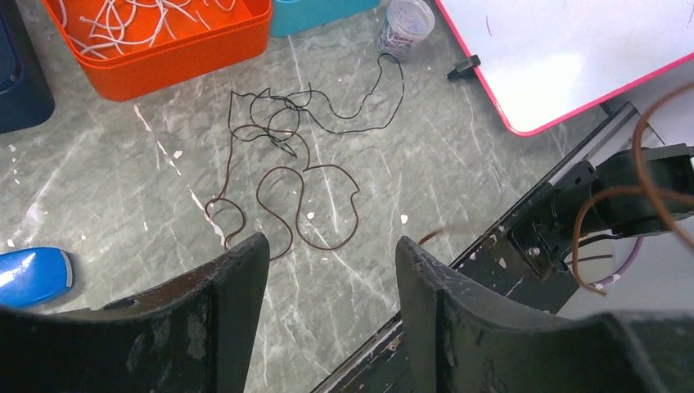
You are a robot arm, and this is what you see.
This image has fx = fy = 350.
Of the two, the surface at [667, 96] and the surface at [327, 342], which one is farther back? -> surface at [667, 96]
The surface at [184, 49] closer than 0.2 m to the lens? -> No
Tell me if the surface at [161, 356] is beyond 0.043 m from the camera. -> Yes
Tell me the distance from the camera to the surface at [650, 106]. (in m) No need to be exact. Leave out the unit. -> 0.59
